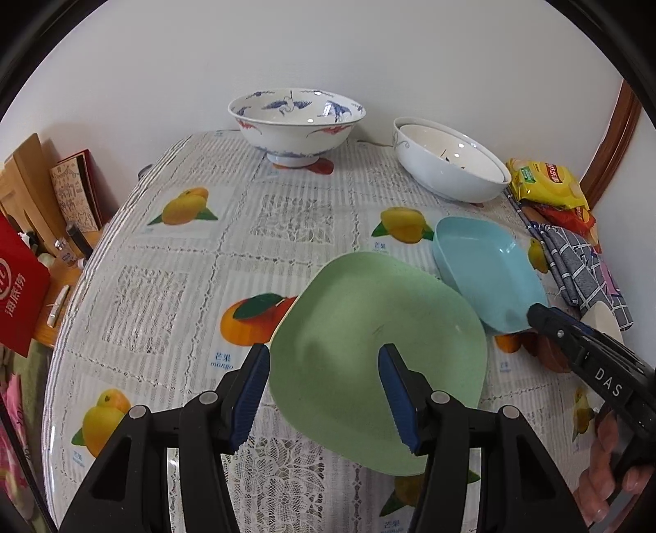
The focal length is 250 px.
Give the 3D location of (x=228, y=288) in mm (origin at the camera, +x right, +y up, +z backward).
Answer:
(-79, -3, -199)

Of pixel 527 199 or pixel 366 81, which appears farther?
pixel 527 199

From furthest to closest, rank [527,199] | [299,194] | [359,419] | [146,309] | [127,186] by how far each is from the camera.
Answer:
[127,186], [527,199], [299,194], [146,309], [359,419]

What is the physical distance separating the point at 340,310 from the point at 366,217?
12.7cm

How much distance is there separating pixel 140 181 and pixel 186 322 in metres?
0.266

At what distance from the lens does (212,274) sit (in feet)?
0.670

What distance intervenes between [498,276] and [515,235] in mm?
114

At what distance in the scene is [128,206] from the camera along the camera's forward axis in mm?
244

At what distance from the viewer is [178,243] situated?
21.8cm

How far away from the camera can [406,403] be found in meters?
0.076

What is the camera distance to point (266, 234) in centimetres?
23.6

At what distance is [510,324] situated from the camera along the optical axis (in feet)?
0.689

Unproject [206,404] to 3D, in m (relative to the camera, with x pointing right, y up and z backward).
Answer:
(-0.039, -0.039, -0.070)

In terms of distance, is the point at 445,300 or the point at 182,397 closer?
the point at 182,397

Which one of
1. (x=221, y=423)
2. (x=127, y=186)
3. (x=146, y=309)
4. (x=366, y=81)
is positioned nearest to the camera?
(x=221, y=423)

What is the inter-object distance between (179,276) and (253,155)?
0.725 ft

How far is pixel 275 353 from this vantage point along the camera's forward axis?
146 millimetres

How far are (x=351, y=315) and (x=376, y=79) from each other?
1.286 ft

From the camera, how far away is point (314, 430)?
13.3 cm

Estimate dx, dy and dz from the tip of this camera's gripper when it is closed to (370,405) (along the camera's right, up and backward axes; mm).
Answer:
(31, -45, -22)

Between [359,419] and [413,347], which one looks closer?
[359,419]

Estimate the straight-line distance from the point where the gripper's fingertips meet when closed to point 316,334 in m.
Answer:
0.039

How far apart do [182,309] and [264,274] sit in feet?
0.250

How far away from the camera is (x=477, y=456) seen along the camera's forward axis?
0.139 metres

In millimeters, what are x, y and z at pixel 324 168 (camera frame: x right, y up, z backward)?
(0, 159, -319)

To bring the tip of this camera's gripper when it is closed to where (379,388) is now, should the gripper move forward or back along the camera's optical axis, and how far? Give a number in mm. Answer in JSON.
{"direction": "forward", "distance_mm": 29}

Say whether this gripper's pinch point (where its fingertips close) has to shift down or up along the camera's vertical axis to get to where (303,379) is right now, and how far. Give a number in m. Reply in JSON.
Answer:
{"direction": "down", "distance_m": 0.025}
